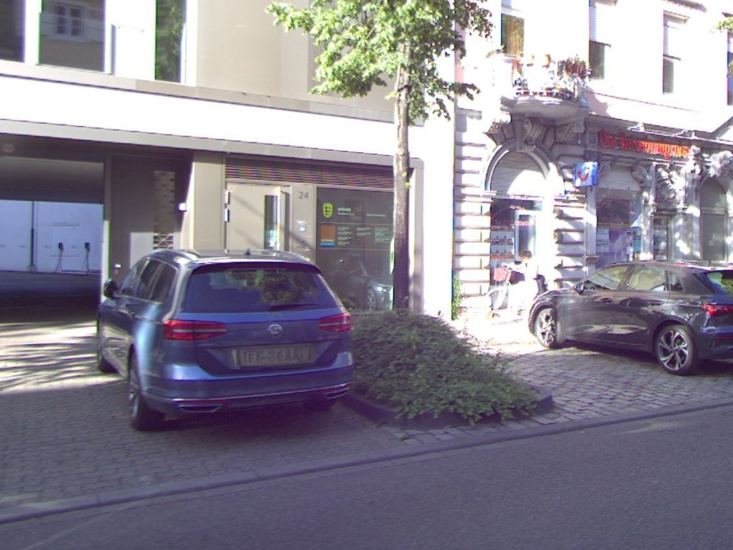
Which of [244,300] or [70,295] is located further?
[70,295]

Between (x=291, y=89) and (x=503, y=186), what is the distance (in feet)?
17.5

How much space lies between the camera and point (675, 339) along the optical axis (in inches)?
334

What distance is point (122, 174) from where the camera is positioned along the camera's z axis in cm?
1227

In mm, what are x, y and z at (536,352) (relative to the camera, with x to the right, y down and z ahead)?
(2457, 1085, 9721)

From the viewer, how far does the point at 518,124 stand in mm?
14585

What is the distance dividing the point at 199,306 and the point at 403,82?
12.5ft

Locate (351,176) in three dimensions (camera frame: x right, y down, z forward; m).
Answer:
(-0.26, -1.82, 13.12)

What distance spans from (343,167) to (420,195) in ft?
5.46

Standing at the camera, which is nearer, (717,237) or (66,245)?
(717,237)

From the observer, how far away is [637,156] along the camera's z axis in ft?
54.3

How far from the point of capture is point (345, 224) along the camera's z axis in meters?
34.2

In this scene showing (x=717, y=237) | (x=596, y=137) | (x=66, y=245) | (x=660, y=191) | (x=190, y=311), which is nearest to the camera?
(x=190, y=311)

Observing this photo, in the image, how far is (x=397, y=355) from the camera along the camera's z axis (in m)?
6.78

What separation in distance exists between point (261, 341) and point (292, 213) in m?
7.38

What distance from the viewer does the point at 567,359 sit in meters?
9.29

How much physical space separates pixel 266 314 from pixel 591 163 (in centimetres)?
1131

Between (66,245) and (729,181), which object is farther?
(66,245)

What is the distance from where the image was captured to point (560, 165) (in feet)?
50.4

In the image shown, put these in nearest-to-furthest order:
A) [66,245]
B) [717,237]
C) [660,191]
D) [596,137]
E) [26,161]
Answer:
[26,161]
[596,137]
[660,191]
[717,237]
[66,245]

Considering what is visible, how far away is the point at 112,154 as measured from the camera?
12203 mm

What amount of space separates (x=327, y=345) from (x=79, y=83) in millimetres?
7509

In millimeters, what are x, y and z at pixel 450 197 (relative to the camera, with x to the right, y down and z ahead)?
(1783, -1570, 14118)
